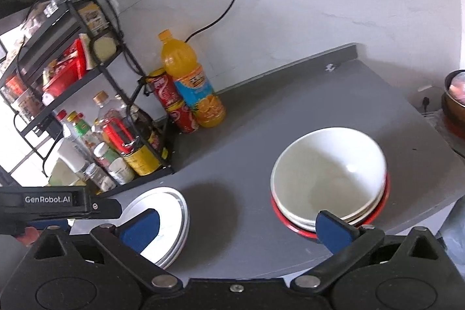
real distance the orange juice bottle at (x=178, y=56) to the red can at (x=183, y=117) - 19 centimetres
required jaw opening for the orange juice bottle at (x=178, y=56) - 8 centimetres
